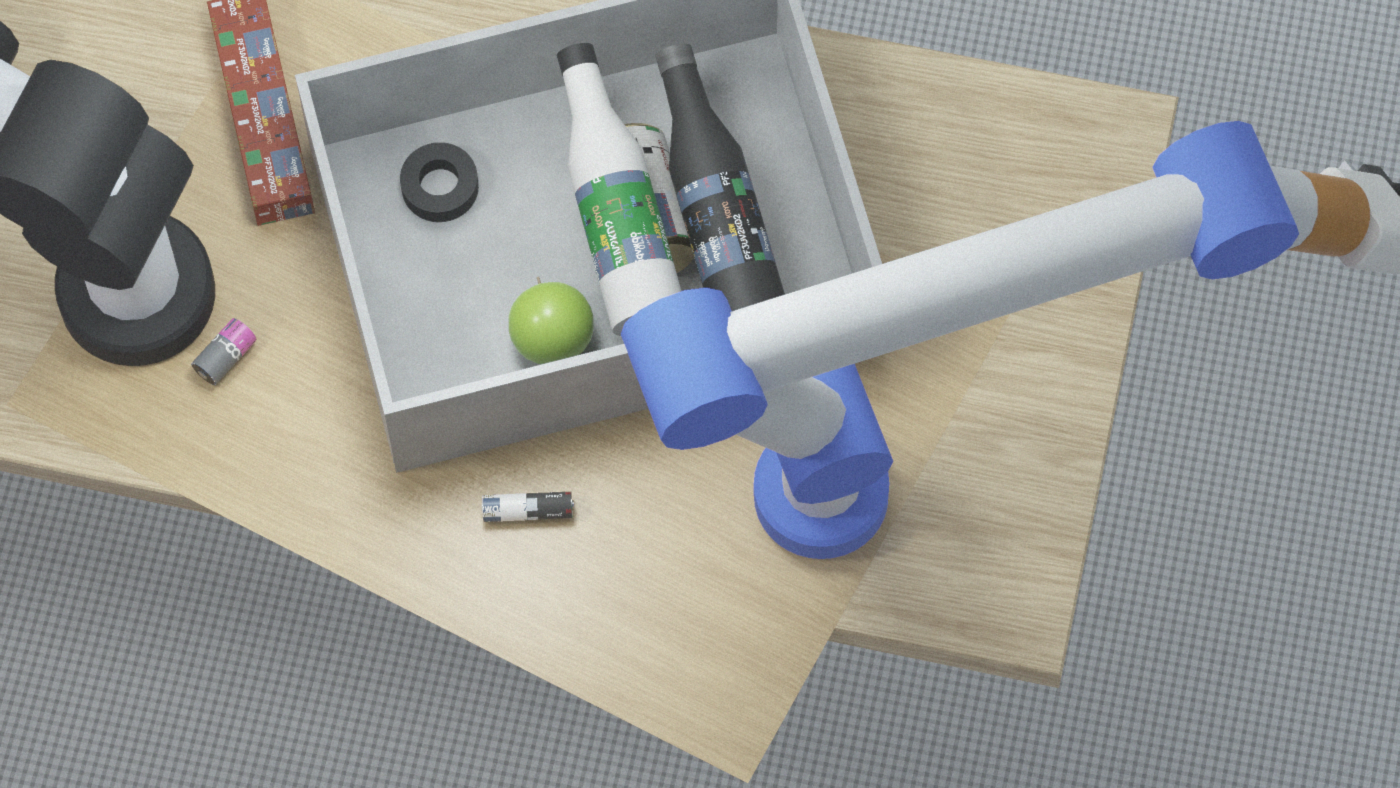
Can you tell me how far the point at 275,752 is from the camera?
4.235 meters

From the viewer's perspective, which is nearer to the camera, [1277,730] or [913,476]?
[913,476]

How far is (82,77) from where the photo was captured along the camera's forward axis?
339.6 cm

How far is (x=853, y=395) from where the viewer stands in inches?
134.26

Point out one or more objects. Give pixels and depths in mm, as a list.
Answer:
- battery [527,506]: 3545 mm

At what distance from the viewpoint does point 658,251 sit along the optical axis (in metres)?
3.515

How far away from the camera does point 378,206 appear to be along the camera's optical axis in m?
3.666

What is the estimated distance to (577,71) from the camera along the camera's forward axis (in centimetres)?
356.6

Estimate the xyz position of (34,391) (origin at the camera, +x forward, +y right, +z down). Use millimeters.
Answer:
(3610, -528, -2)

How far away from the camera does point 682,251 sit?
3.595m

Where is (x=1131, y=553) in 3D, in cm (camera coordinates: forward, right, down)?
(430.2, 40.8, 15.1)

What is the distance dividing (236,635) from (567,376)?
0.886 metres

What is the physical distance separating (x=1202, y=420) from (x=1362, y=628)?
0.835 ft

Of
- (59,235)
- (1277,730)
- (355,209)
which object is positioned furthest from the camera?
(1277,730)

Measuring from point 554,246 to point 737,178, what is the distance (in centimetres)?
17.7

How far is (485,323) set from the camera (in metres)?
3.625

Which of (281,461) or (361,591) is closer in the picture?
(281,461)

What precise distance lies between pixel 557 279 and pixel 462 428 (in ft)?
0.568
